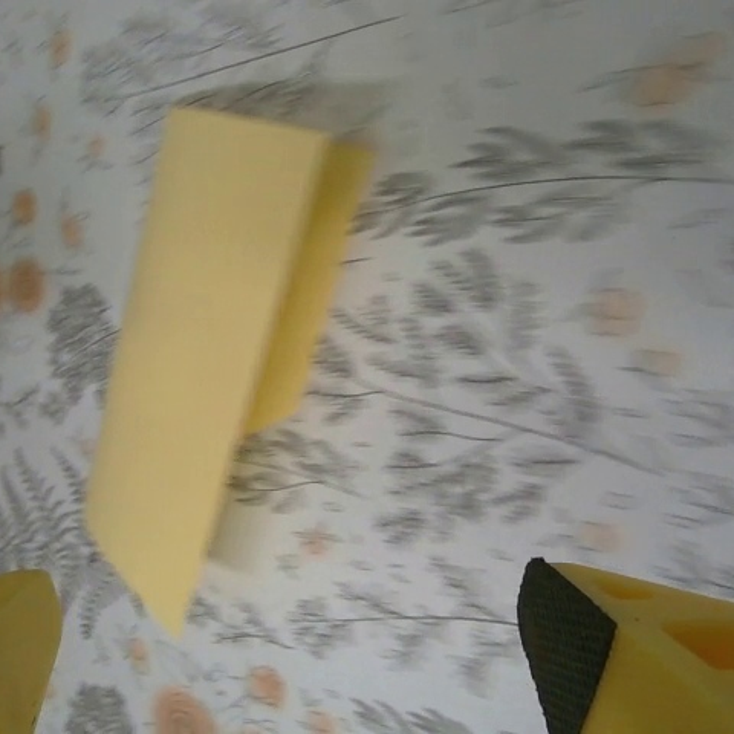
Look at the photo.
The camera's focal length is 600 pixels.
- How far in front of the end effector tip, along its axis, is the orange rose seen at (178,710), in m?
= 0.111
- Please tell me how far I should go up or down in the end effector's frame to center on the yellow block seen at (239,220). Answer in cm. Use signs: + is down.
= -3.0
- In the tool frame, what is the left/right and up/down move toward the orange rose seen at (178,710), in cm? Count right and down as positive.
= [-5.0, 18.7]
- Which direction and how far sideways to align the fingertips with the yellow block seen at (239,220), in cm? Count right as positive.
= -1.6
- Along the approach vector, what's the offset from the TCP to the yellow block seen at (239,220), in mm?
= 141
